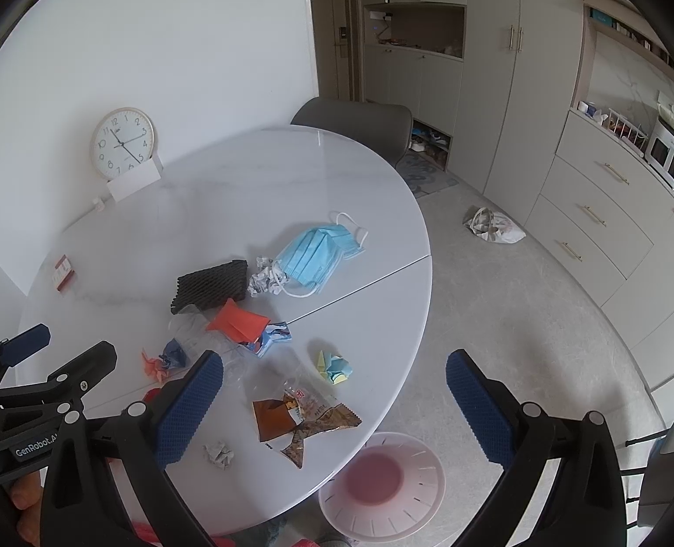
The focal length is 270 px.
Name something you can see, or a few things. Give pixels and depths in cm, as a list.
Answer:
- pink bin [383,486]: 52.6 cm
- bag [494,225]: 146.3 cm
- wrapper [300,420]: 25.2 cm

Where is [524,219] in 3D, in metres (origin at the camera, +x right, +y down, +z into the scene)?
(1.251, -0.364, 1.467)

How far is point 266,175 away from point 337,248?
347 mm

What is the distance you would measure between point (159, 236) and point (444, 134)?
205.2 centimetres

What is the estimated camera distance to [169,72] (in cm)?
54.4

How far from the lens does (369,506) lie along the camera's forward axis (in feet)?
1.655

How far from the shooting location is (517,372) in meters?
0.978

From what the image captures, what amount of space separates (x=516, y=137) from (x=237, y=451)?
188.8cm

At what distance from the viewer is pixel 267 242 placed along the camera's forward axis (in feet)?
1.592

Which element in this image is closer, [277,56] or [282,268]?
[282,268]

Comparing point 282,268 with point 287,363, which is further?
point 282,268

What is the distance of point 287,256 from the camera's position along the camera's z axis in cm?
40.1

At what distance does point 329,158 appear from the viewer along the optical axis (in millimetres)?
676

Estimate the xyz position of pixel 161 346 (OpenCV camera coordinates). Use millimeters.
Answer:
(-282, 117, 355)

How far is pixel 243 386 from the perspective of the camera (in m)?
0.321

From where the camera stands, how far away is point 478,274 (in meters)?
1.330

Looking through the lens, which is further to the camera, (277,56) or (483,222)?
(483,222)

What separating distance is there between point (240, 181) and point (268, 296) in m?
0.380
